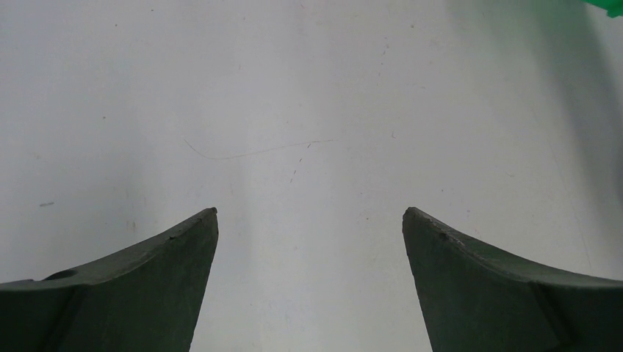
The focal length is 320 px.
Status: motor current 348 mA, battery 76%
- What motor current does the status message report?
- The motor current is reported as 348 mA.
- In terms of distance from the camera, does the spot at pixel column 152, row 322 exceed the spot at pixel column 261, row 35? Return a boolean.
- False
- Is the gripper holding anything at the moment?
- No, there is nothing between its two fingers.
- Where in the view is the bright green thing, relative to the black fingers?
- Above the right finger
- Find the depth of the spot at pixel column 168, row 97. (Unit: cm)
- Approximately 36.2 cm
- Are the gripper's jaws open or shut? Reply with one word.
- Open
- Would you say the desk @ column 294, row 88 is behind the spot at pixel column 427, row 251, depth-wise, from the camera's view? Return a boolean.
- True
